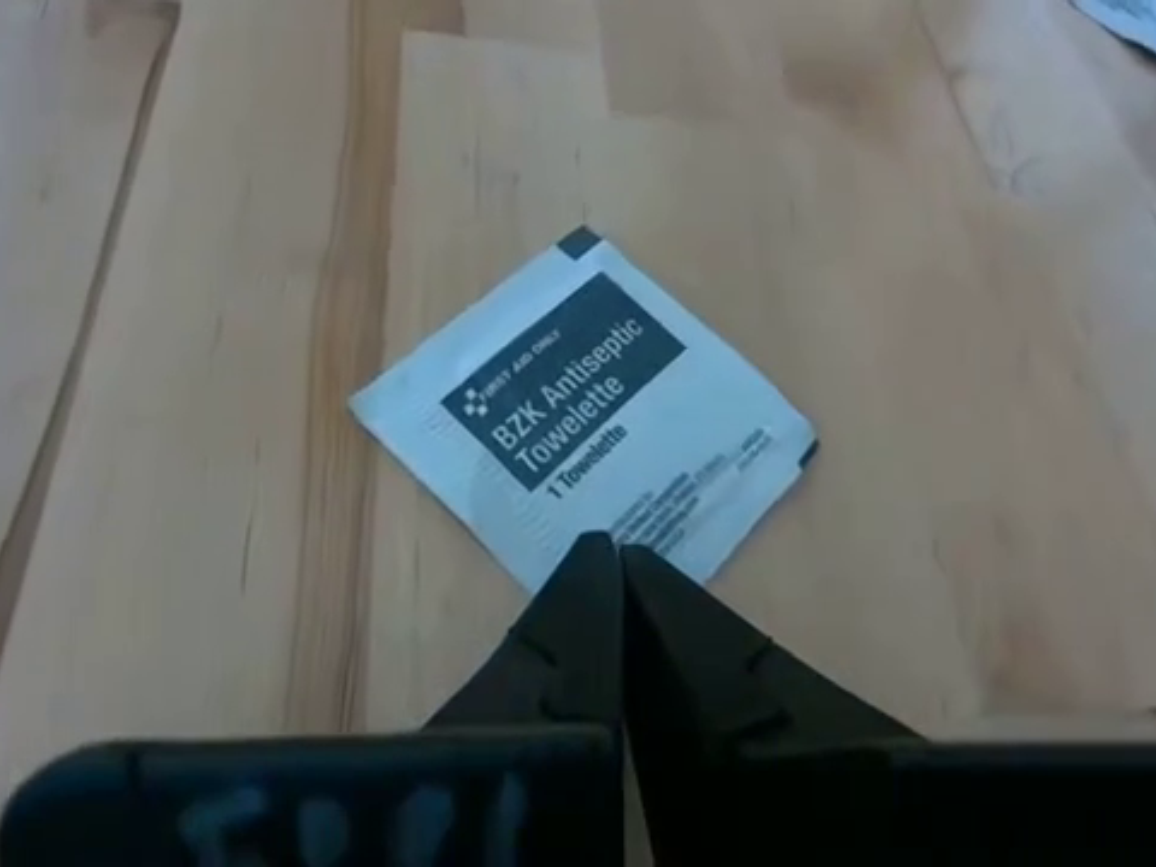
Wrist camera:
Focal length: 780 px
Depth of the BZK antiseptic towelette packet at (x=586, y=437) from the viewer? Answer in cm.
11.6
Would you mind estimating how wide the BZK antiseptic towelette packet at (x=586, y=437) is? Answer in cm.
5.5
